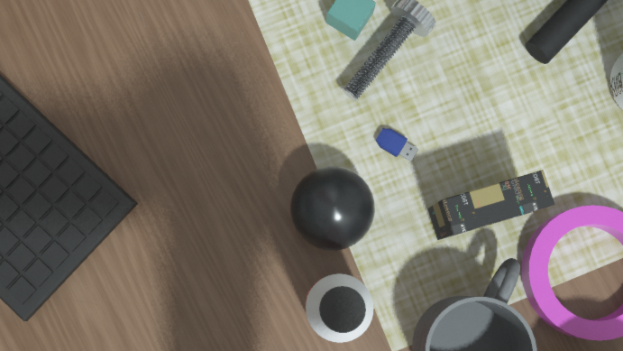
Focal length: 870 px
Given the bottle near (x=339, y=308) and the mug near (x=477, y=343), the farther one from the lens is the mug.
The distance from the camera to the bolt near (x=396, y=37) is 717 mm.
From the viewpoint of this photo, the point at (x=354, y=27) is 713 mm away.
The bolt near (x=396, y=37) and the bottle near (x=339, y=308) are 255 mm apart.
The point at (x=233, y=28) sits 742 mm from the camera.
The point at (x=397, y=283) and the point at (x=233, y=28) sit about 255 mm from each other.
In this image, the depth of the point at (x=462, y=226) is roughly 646 mm.
